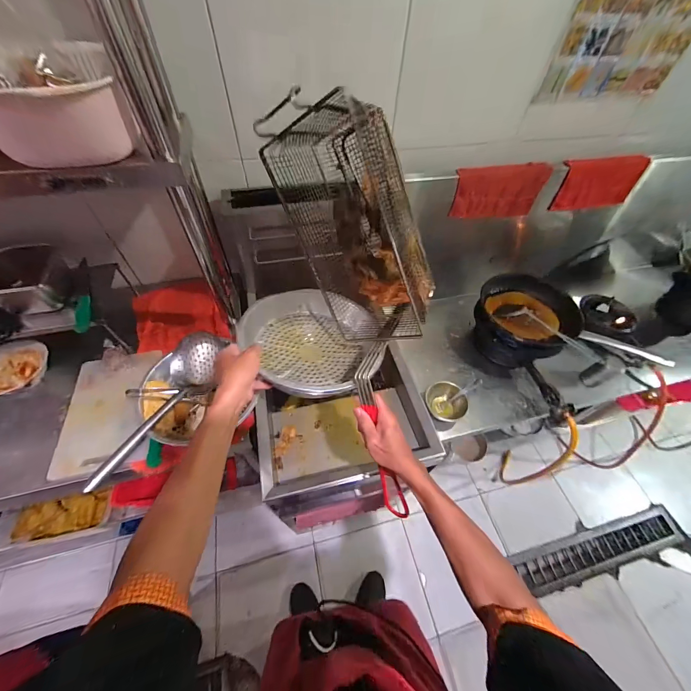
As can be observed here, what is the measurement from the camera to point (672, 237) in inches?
58.69

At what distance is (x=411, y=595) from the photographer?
1215 millimetres

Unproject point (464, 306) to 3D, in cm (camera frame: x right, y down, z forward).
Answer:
(48.9, -16.1, 122.1)

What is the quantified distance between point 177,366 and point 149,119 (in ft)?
1.570

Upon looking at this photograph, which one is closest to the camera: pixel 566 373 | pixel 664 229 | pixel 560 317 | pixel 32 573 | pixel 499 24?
pixel 499 24

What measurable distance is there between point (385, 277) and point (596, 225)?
5.180ft

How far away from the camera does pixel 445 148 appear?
109.5 centimetres

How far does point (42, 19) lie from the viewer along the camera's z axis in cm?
65.0

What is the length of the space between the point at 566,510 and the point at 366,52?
1.931m

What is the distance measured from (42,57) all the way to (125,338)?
26.00 inches

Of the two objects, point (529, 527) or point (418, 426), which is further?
point (529, 527)

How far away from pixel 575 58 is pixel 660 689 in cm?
214.9

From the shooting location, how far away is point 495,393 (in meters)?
1.024

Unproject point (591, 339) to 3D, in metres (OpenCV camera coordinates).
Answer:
(0.777, -0.018, 0.936)

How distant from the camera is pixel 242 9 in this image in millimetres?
593

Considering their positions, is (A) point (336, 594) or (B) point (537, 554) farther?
(B) point (537, 554)

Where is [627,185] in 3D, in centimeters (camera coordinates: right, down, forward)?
(95.7, -54.5, 100.5)

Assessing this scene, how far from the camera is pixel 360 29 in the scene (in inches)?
26.27

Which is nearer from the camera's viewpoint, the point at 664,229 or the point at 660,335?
the point at 660,335

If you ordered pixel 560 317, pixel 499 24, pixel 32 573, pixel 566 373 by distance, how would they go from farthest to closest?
pixel 32 573, pixel 566 373, pixel 560 317, pixel 499 24

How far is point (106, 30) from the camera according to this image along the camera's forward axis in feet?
1.316

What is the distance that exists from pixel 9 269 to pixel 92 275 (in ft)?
0.484

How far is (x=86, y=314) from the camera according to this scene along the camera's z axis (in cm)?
72.9
